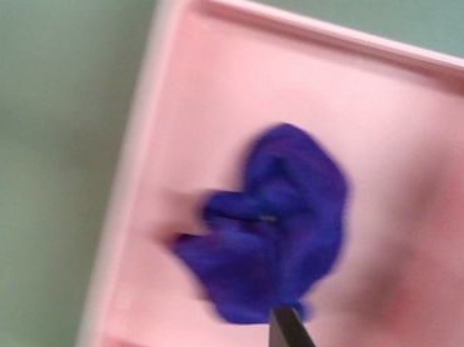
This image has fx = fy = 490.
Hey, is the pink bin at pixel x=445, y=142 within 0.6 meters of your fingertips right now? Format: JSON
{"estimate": true}
